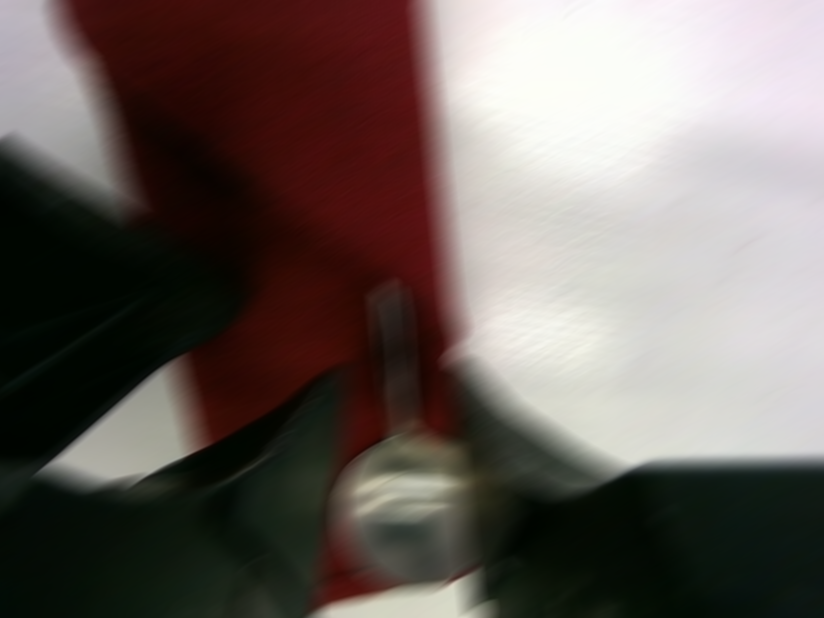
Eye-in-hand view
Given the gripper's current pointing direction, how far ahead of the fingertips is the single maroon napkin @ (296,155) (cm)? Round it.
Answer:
4
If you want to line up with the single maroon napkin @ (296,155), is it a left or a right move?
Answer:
left
